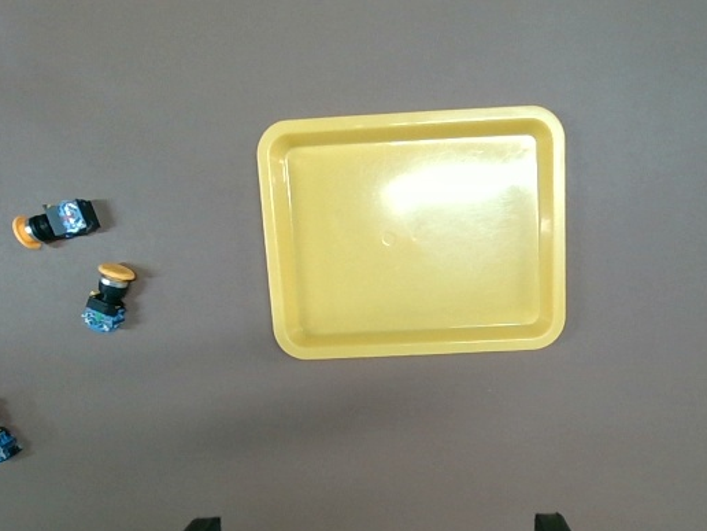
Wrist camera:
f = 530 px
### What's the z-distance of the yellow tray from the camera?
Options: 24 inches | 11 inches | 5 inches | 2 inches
24 inches

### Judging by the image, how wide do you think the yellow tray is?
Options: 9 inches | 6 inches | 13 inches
13 inches

